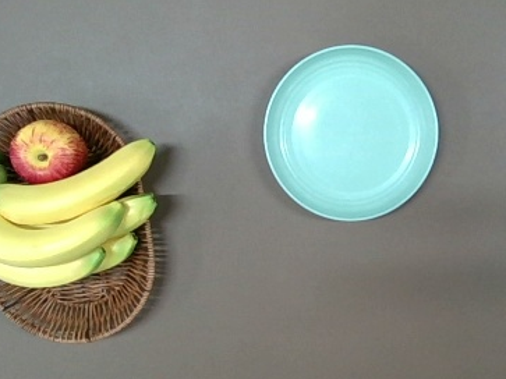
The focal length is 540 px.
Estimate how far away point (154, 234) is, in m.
0.653
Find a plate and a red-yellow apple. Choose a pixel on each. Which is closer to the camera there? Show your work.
Plate: at (350, 133), depth ~ 63.5 cm
Red-yellow apple: at (46, 152), depth ~ 56.8 cm
Compare the depths: 56.8 < 63.5
Closer: red-yellow apple
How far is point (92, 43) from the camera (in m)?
0.620
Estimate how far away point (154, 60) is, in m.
0.624
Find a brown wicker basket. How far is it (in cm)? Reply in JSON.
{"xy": [81, 312], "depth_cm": 65.4}
